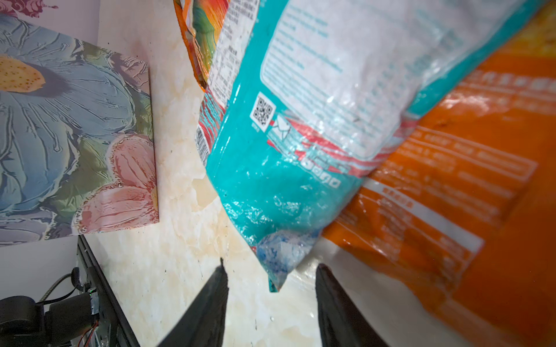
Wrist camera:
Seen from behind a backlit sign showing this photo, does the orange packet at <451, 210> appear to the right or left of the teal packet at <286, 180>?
Left

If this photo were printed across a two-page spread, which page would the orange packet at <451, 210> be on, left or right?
Right

